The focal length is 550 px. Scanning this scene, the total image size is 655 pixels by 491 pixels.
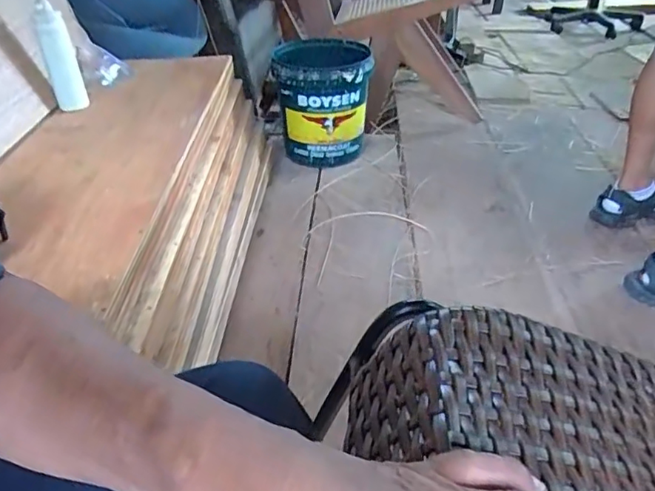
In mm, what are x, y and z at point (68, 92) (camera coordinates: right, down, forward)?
(-606, -357, 1292)

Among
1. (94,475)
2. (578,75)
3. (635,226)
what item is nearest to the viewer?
(94,475)

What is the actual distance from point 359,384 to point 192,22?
1579mm

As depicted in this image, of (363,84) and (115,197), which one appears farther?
(363,84)

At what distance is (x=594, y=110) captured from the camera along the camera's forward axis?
2038 millimetres

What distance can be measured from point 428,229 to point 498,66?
1.347m

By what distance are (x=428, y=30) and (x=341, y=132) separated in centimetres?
72.2

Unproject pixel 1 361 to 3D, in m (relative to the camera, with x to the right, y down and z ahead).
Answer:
(-0.152, 0.054, 0.258)

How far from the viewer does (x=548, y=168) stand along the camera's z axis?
68.58 inches

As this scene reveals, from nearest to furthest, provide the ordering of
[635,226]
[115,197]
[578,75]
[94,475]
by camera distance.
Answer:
[94,475], [115,197], [635,226], [578,75]

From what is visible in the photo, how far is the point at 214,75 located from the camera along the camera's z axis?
1410mm

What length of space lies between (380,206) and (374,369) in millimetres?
1216

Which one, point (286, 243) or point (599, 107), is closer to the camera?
point (286, 243)

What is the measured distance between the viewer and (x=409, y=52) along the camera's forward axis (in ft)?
6.320

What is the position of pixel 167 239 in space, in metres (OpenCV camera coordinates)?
(-0.276, -0.011, 0.954)

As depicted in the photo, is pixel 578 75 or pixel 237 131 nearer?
pixel 237 131

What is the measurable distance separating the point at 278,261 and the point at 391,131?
0.772 m

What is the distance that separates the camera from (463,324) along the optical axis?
1.010 feet

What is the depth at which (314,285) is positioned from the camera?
127.4cm

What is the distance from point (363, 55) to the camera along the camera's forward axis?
1607 millimetres

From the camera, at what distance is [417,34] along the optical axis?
1871 millimetres

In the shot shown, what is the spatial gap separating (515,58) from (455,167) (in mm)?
1093

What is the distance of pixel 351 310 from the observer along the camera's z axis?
4.075 feet
